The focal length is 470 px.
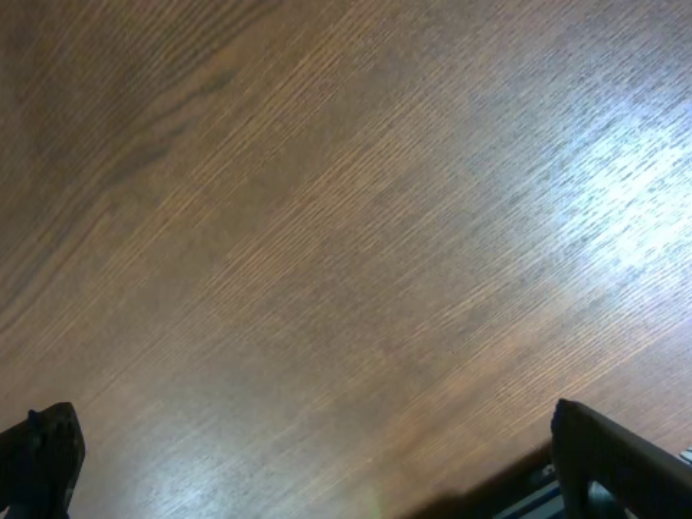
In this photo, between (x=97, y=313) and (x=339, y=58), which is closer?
(x=339, y=58)

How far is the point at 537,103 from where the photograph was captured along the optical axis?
0.811ft

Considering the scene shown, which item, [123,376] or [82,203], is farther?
[123,376]

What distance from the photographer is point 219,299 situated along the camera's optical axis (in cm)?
28.2

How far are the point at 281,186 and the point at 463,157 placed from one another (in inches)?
3.91

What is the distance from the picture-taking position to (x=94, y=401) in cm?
30.9

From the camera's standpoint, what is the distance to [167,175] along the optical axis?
25.3 centimetres

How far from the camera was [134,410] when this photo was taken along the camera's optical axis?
1.024ft

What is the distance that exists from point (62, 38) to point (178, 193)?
0.315ft

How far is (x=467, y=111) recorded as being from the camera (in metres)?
0.247

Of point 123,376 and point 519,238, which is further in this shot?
point 123,376

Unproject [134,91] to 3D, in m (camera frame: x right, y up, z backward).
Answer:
(-0.111, 0.088, -0.236)

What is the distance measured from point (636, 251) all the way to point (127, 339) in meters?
0.312

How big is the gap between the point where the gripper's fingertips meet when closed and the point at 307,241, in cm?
18.2

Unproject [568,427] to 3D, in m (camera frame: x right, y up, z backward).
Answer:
(0.042, -0.032, -0.093)

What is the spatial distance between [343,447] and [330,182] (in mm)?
189

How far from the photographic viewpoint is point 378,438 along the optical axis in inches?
12.88

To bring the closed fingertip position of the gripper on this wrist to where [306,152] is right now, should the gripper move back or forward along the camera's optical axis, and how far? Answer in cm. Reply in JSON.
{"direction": "forward", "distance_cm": 15.7}

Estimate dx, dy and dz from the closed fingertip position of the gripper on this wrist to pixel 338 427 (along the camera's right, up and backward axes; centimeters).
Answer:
(0.2, -8.1, -22.8)

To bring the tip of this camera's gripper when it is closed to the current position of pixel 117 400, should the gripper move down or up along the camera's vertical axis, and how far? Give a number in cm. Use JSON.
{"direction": "down", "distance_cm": 6.2}

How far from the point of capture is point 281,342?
0.296m

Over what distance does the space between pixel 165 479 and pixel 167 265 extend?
0.573ft

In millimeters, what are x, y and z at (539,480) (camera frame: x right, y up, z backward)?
(132, -152, -332)

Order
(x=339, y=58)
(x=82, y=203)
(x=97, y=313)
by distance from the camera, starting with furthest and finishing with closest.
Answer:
(x=97, y=313), (x=82, y=203), (x=339, y=58)

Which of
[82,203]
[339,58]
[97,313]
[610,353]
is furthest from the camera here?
[610,353]

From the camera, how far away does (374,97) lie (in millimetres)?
243

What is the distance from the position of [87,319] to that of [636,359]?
348 millimetres
